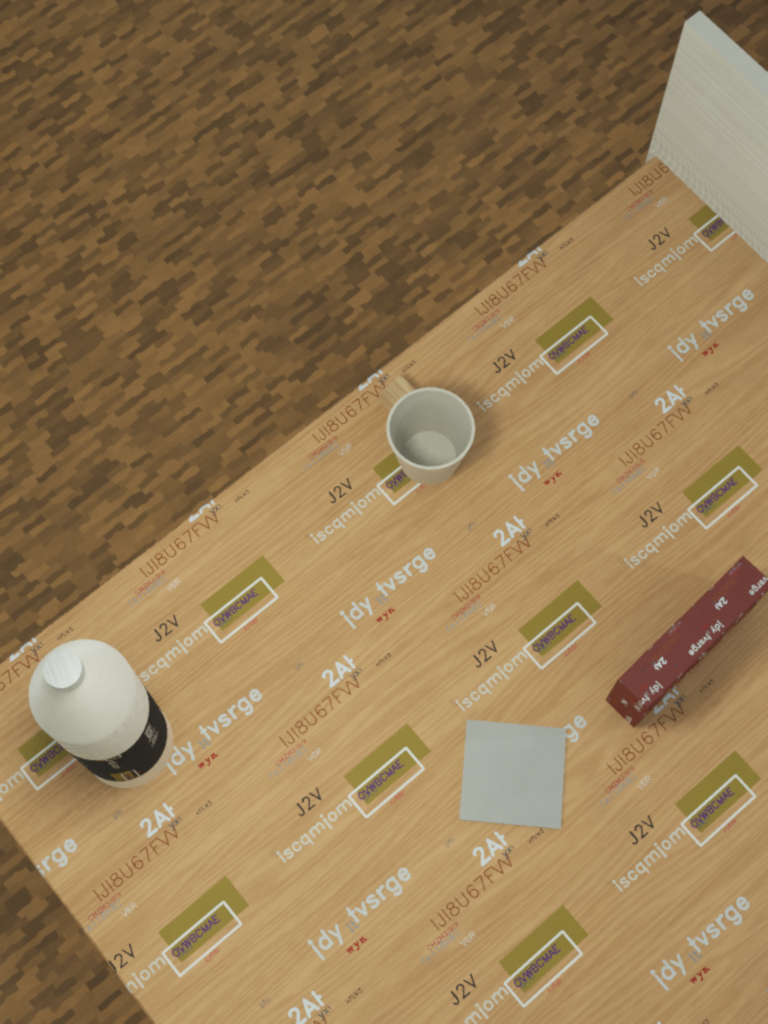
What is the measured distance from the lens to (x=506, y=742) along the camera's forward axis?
1.488m

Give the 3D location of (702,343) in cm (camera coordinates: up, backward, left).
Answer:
(17.9, -162.9, -33.8)

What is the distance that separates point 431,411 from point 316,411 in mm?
1068

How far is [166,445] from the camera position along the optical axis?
259.6 cm

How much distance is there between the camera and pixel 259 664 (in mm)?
1518

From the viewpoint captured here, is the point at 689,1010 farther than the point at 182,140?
No

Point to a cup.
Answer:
(430,433)

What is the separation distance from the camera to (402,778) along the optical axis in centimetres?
148.0

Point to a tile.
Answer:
(513,774)

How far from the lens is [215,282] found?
2.696m

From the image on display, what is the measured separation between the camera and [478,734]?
149.1 centimetres

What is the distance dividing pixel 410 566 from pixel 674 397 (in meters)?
0.333

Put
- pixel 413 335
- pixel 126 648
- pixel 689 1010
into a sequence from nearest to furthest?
pixel 689 1010 < pixel 126 648 < pixel 413 335

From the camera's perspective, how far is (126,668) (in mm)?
1274

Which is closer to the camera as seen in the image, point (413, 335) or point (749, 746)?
point (749, 746)

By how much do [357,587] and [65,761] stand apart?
33.2cm

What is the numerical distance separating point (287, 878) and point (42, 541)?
122.7cm

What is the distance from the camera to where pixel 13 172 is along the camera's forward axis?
2.772 meters

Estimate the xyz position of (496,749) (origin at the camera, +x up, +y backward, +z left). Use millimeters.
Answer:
(-230, -1486, -109)
